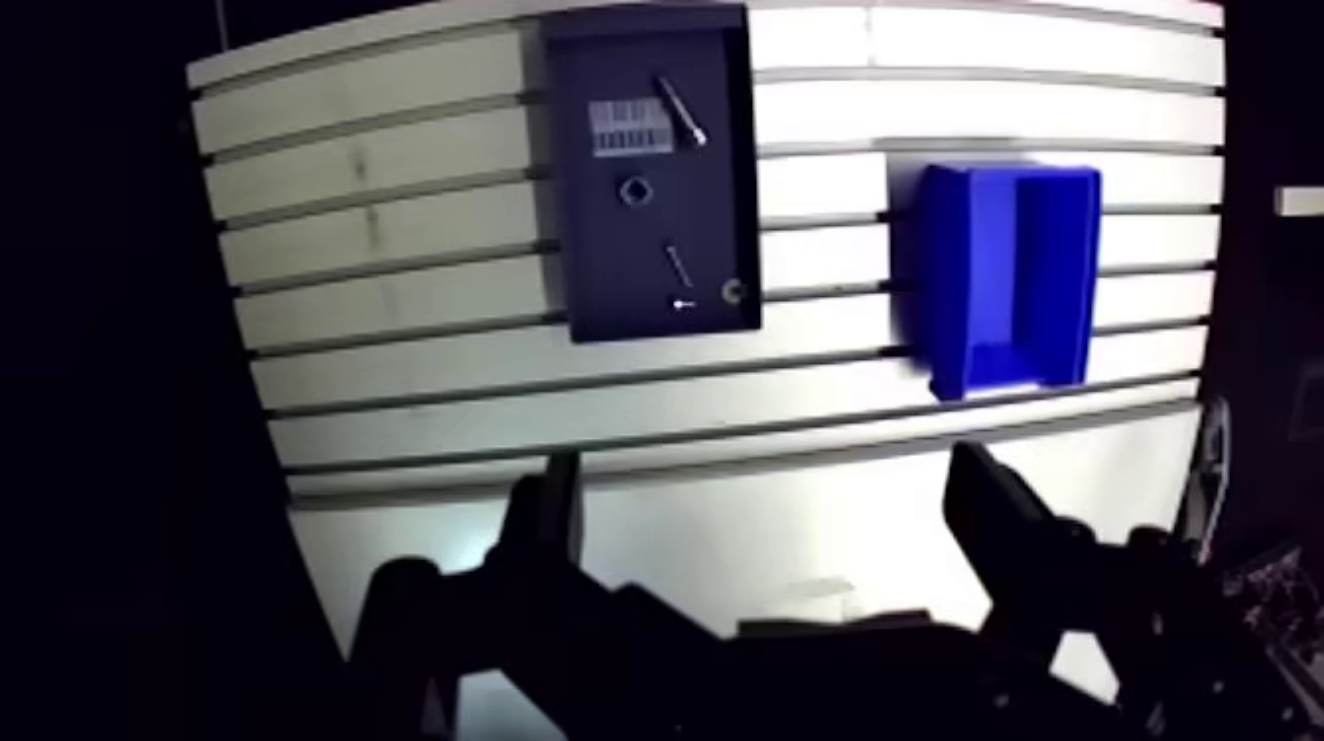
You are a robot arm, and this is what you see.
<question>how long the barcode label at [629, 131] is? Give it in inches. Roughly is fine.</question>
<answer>2 inches</answer>
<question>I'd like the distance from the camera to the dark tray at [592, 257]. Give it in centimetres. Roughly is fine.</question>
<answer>49 centimetres</answer>
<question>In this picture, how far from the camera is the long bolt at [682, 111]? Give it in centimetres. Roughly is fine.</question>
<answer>45 centimetres</answer>
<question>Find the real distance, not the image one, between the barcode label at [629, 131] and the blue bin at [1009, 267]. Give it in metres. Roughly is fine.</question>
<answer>0.29 metres</answer>
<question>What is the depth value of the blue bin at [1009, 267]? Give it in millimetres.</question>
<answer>502 millimetres</answer>
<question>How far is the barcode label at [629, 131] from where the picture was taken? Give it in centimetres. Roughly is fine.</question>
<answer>46 centimetres</answer>
